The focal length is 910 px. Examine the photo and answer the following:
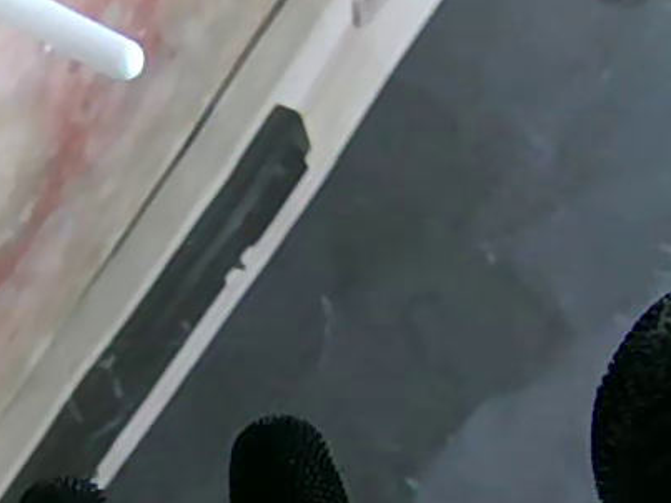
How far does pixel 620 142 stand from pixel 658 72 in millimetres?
54

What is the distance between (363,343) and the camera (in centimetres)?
58.4

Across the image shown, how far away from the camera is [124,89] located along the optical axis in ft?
1.630

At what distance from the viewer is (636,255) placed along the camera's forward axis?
1.974ft

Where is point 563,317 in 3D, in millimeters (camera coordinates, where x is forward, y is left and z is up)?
(587, -131, -42)

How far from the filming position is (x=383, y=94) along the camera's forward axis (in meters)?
0.655

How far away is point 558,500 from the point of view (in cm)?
54.4

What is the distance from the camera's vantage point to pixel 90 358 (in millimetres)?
587

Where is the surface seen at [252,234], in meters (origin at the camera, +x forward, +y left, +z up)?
(0.619, 0.057, 0.011)

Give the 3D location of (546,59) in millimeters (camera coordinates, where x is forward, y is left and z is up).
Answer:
(659, -129, 119)

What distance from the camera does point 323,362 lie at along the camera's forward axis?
0.580 metres

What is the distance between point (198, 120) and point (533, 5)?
230mm

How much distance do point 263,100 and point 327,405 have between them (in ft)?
0.727

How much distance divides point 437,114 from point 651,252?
0.157 meters

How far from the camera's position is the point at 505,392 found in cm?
56.8

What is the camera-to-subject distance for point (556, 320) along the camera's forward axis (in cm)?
58.6
